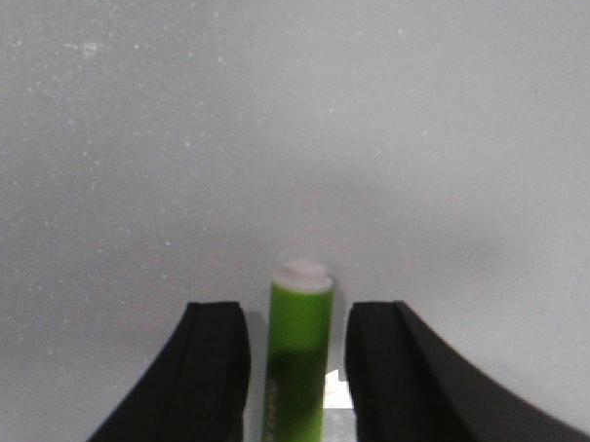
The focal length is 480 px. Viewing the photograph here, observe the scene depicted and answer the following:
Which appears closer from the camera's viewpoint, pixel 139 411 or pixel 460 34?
pixel 139 411

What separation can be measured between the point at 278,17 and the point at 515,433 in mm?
99

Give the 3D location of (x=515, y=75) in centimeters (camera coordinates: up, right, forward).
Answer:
(3.7, 5.6, 12.3)

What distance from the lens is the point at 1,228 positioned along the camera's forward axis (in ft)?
0.386

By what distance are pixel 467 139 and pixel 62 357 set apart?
0.117 m

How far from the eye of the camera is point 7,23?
11.2cm

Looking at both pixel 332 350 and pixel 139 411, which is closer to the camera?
pixel 139 411

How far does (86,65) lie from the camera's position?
115 mm

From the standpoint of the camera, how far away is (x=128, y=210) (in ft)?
0.393

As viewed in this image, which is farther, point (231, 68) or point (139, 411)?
point (231, 68)

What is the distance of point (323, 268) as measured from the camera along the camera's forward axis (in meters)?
0.118

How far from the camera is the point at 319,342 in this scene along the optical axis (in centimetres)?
11.2

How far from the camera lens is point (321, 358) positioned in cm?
11.4

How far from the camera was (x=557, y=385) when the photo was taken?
13.4 centimetres

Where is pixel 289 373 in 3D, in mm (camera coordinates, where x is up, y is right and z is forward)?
(-35, -1, 113)

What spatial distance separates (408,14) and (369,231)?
0.180 ft

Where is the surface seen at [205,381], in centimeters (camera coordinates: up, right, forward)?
(-2.8, -1.6, 8.4)

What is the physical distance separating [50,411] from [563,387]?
136 mm

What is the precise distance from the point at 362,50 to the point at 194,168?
51 mm

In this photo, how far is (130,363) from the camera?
0.124 m

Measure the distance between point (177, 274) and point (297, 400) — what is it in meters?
0.043
